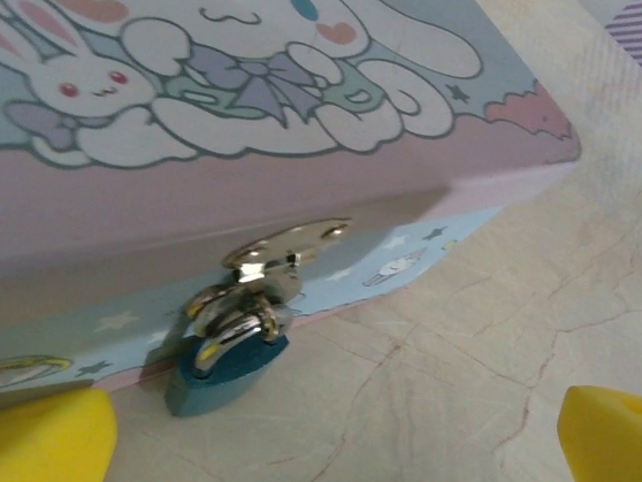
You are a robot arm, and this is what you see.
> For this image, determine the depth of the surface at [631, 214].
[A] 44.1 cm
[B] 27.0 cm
B
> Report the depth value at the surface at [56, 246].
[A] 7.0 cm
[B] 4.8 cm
B
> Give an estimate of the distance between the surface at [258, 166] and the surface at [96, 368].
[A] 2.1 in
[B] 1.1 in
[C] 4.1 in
A
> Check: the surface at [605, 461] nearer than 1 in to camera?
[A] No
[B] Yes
A
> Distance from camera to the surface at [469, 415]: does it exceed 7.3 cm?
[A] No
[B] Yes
B
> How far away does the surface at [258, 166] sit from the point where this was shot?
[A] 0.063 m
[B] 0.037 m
A
